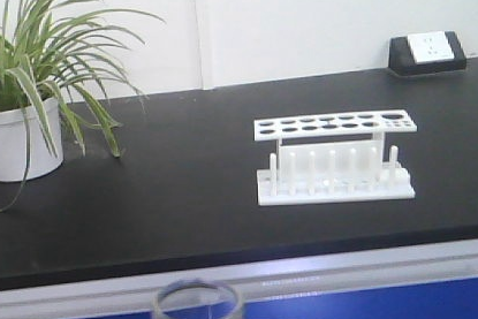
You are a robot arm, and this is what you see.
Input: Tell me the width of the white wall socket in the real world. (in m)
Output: about 0.087 m
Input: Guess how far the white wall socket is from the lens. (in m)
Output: about 1.293 m
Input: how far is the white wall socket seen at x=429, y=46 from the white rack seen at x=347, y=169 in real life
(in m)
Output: about 0.633 m
